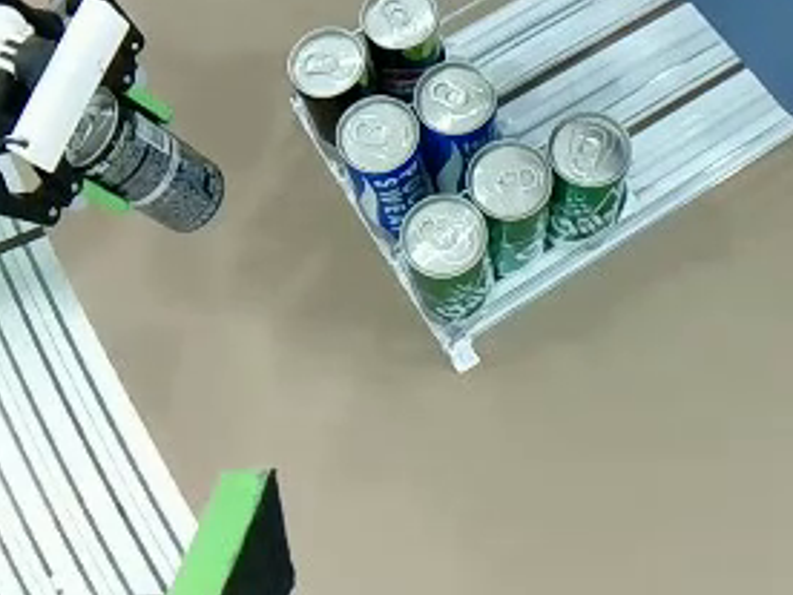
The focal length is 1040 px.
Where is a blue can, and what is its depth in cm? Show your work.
Pixel: (380, 136)
Endpoints: (351, 177), (416, 156)
Size in pixels = √((416 − 351)² + (177 − 156)²) = 68 px
Physical size ≈ 4.2 cm
Depth = focal length × physical size ÷ size in pixels = 1040 × 4.2 ÷ 68 = 64.2 cm
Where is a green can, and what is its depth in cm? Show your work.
Pixel: (443, 231)
Endpoints: (406, 264), (486, 255)
Size in pixels = √((486 − 406)² + (264 − 255)²) = 81 px
Physical size ≈ 4.7 cm
Depth = focal length × physical size ÷ size in pixels = 1040 × 4.7 ÷ 81 = 60.3 cm
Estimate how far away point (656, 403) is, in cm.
71.4
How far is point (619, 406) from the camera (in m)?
0.712
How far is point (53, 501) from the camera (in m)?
0.811
